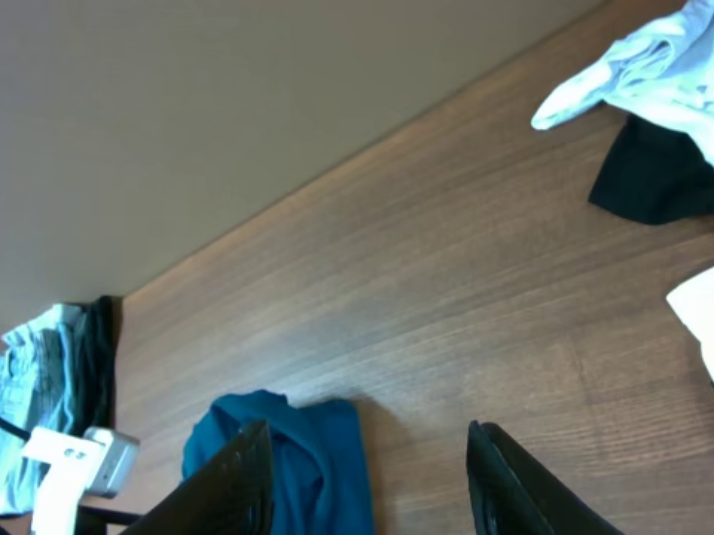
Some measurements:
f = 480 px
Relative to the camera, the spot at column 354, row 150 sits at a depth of 571mm.
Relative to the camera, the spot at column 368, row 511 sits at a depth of 405mm.
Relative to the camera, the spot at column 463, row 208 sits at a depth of 465mm.
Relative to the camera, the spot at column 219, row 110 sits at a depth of 477mm.
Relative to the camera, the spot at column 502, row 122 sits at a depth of 470mm.
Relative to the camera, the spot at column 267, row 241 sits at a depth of 623mm.
